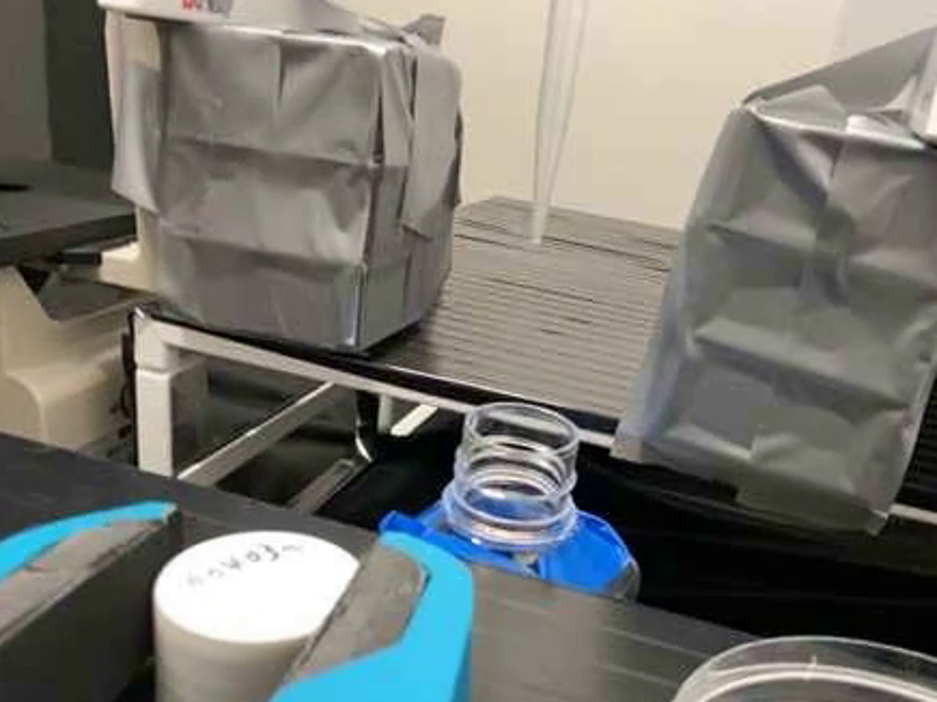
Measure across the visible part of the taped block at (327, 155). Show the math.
Physical size: about 14.0 cm
Edge pixels: (115, 155), (462, 155)
Size in pixels = 462 - 115 = 347 px
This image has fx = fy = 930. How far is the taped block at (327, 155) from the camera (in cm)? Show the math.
Distance = focal length * physical size / size in pixels = 930 * 14.0 / 347 = 37.5 cm
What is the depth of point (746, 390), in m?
0.313
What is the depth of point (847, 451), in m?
0.311
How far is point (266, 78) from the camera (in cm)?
33.9
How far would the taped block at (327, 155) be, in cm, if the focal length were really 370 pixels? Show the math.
Distance = focal length * physical size / size in pixels = 370 * 14.0 / 347 = 14.9 cm
